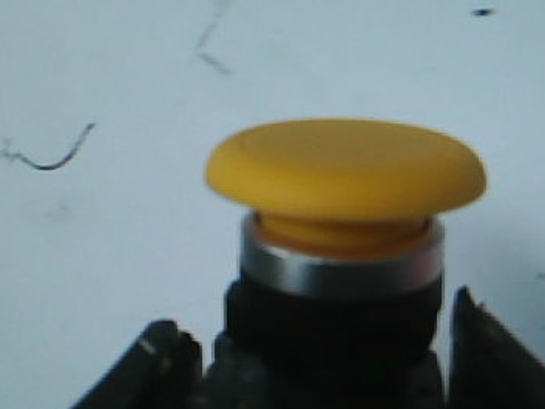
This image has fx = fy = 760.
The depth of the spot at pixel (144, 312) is 32.7 cm.
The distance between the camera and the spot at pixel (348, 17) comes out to 31.3 cm.
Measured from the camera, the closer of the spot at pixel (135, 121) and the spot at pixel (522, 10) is the spot at pixel (522, 10).
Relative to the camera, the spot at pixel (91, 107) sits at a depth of 34.7 cm.
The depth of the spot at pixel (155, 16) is 34.1 cm.
